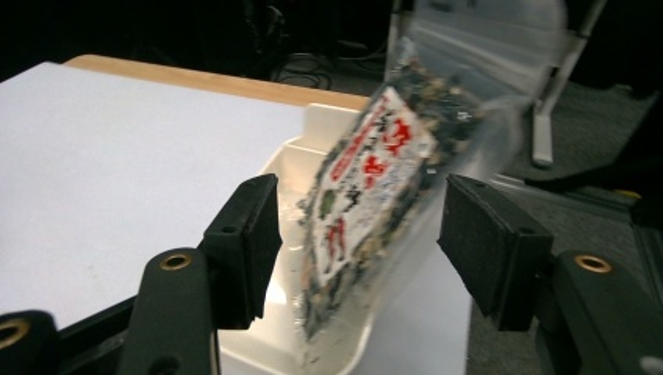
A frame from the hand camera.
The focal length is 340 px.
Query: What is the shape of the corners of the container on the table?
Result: The corners of the container are rounded.
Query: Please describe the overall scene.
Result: A clear plastic bag with dark, flaky contents and a printed label stands tilted in a cream-coloured container on a white tabletop. Two black gripper fingers are positioned on either side of it. The background is dark, with a grey floor and some cables visible.
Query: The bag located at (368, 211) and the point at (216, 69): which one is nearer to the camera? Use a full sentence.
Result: Out of the bag located at (368, 211) and the point at (216, 69), closest to the camera is the bag located at (368, 211).
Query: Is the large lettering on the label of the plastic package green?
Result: No, the large lettering on the label is mostly red.
